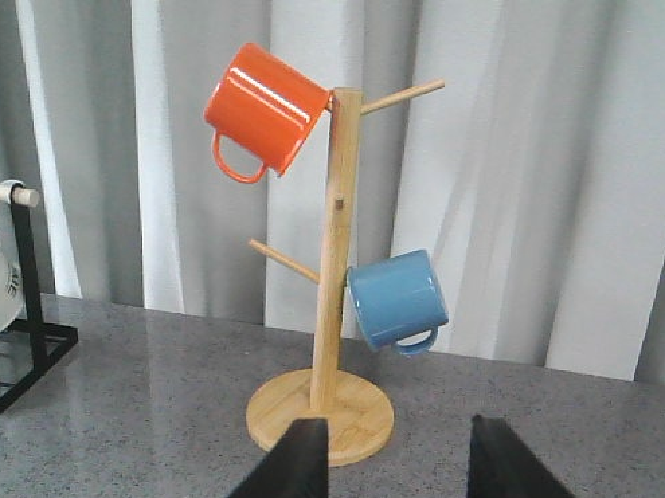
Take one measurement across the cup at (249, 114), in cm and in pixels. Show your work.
Physical size: about 6.9 cm
Edge pixels: (213, 92), (300, 146)
Size in the image = sqrt((300 - 213)^2 + (146 - 92)^2) = 102 px
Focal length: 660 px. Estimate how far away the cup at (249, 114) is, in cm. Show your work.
Distance from the camera = focal length * physical size / size in the image = 660 * 6.9 / 102 = 44.6 cm
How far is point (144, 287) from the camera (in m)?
0.748
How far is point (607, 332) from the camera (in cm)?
70.2
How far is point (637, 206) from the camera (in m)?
0.632
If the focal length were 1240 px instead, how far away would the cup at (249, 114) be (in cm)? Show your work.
Distance from the camera = focal length * physical size / size in the image = 1240 * 6.9 / 102 = 83.9 cm
